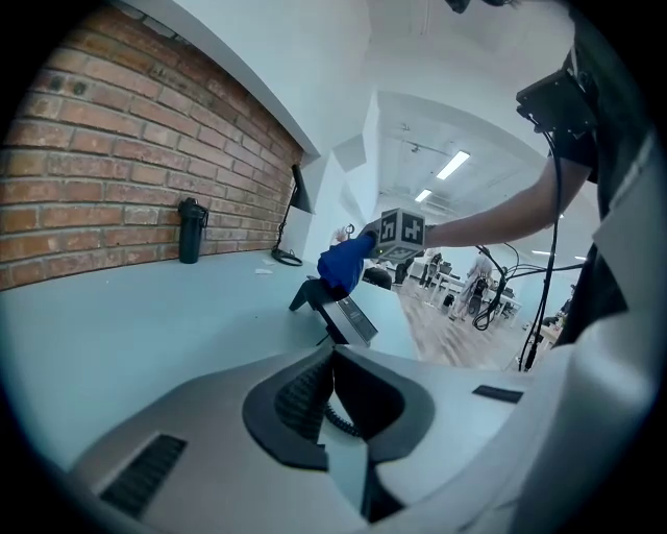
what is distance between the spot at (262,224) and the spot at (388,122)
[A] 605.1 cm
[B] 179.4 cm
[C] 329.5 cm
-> [C]
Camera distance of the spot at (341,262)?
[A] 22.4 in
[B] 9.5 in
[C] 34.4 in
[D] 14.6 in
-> [D]
